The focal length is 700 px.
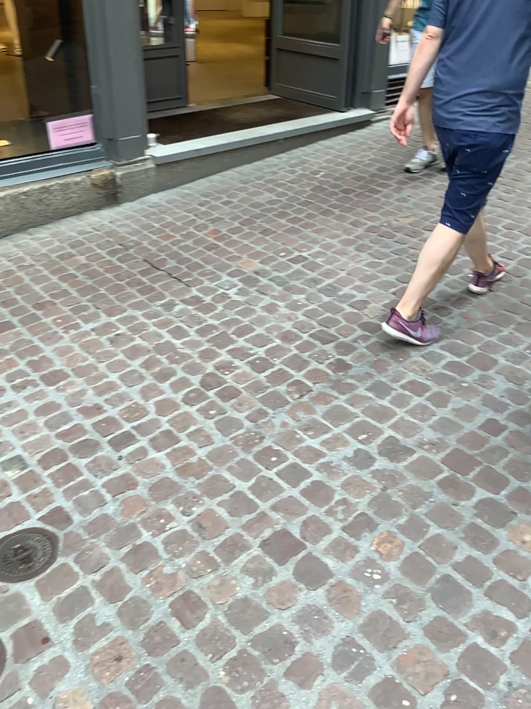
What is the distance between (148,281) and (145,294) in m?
0.13

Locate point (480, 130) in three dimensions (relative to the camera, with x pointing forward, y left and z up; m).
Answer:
(2.48, -0.77, 0.80)

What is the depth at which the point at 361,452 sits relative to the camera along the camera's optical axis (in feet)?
7.62

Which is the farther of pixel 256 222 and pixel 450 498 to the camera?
pixel 256 222

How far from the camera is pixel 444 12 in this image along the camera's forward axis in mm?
2474

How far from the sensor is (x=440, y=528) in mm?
2022

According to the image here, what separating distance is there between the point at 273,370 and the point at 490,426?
83 centimetres

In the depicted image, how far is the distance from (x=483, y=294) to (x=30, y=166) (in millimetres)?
2577

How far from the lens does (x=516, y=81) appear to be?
96.3 inches

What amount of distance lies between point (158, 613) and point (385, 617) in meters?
0.58

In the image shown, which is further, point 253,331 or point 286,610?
point 253,331

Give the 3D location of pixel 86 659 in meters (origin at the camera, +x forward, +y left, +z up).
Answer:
(1.72, 0.43, -0.74)

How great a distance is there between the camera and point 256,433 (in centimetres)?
243

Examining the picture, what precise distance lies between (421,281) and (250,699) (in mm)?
1706

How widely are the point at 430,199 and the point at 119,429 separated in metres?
2.56

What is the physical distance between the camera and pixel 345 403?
8.35ft

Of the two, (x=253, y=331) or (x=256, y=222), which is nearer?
(x=253, y=331)

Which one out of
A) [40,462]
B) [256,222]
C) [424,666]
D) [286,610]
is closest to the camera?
[424,666]

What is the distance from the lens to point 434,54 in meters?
2.57

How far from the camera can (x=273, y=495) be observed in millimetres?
2174

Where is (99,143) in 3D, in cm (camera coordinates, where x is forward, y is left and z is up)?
(415, 100, 127)

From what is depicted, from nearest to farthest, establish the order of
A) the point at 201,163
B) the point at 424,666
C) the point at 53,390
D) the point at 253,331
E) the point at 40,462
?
the point at 424,666 → the point at 40,462 → the point at 53,390 → the point at 253,331 → the point at 201,163

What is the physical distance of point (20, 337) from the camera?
3000 mm
